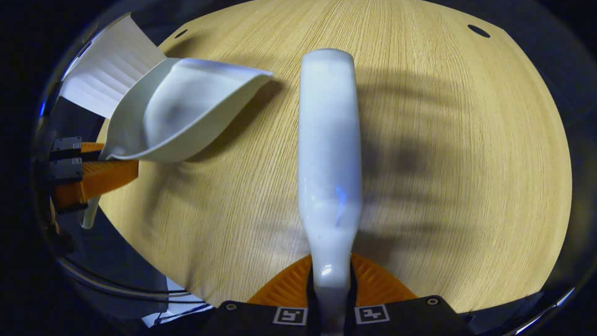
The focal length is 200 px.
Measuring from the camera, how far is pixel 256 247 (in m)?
0.167

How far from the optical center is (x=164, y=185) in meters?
0.213

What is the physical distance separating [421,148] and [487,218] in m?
0.105

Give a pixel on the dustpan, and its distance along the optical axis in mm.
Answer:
[186,110], 217 mm

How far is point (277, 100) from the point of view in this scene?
0.191 metres

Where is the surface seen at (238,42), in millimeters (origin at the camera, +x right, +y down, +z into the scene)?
(-99, -216, 238)

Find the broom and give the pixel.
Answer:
(328, 153)

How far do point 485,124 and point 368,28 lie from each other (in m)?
0.192

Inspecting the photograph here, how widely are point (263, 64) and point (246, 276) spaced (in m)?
0.262

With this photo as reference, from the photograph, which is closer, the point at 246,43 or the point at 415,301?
the point at 415,301

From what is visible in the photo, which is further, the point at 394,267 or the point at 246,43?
the point at 246,43

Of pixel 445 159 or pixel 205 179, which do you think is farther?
pixel 205 179

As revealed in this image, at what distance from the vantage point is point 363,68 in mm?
175

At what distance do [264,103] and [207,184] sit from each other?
111mm

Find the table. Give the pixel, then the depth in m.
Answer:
[452, 159], 0.139 m

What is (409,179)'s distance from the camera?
148 mm

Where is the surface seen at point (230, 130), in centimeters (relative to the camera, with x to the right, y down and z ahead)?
(-7.3, -4.5, 19.9)

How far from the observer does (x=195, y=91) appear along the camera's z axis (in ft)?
0.726

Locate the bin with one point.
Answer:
(111, 66)

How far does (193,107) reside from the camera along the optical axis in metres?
0.216

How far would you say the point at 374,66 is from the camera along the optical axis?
0.565 feet
